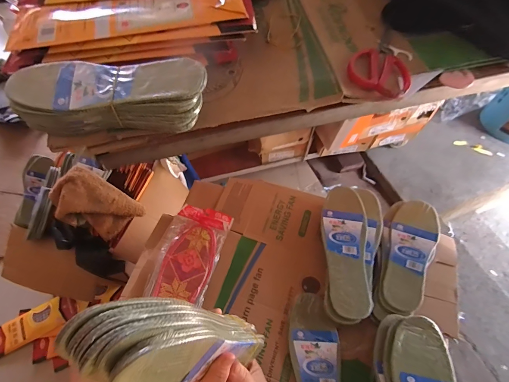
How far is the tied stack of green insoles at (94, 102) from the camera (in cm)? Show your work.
Edges: (4, 92), (206, 85)
True size ≈ 23.8 cm
Apparent size = √((206 − 4)² + (92 − 85)²) = 202 px
Focal length ≈ 290 px
Distance from the camera = focal length × true size / apparent size = 290 × 23.8 / 202 = 34.2 cm
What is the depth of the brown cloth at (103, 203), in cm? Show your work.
Edges: (56, 182), (124, 228)
True size ≈ 20.8 cm
Apparent size = √((124 − 56)² + (228 − 182)²) = 82 px
Distance from the camera = focal length × true size / apparent size = 290 × 20.8 / 82 = 73.6 cm
